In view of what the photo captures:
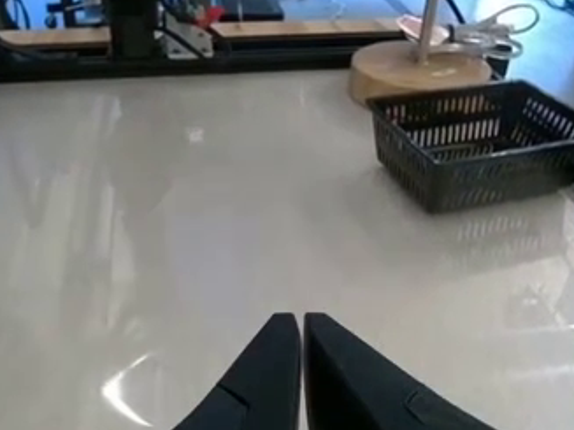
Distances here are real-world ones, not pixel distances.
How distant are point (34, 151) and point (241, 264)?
246 millimetres

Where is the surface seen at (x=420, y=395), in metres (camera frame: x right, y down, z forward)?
(0.017, 0.023, 0.071)

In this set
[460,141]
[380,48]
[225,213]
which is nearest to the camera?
[225,213]

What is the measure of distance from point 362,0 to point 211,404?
3698mm

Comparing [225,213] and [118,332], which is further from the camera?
[225,213]

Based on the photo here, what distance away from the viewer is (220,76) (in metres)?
0.656

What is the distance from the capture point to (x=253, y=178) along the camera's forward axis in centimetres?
47.2

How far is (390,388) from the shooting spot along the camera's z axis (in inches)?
2.88

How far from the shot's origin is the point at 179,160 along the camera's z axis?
1.625 feet

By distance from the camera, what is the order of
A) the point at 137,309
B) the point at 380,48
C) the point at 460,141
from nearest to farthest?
the point at 137,309 < the point at 460,141 < the point at 380,48

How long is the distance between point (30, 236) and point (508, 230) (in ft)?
1.123

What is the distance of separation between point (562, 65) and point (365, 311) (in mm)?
3138

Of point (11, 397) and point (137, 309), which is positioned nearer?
point (11, 397)

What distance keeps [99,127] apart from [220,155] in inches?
5.19

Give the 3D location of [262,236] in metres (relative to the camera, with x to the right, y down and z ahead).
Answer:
(-0.018, 0.015, 0.407)

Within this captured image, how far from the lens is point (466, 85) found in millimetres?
510

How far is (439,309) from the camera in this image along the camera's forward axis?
0.349 metres

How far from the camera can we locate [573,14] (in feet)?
12.189

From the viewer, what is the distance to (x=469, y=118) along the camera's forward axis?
20.58 inches

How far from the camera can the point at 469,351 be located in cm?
32.1

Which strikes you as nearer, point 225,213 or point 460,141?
point 225,213

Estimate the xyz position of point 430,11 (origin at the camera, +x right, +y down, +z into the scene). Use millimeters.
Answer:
(138, -195, 572)

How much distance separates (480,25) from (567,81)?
8.384 feet
